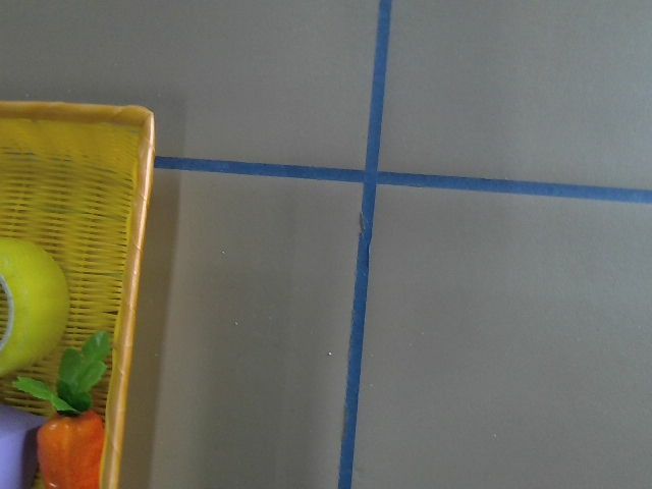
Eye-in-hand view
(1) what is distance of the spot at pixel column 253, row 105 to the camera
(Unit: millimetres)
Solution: 387 millimetres
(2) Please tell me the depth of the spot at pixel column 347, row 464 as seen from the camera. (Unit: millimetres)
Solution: 361 millimetres
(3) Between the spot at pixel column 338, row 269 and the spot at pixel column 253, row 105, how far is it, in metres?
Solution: 0.152 metres
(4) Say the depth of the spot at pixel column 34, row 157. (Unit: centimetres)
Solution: 38.3 centimetres
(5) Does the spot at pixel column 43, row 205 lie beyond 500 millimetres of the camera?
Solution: no
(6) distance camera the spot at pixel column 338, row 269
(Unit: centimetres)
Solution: 37.2 centimetres
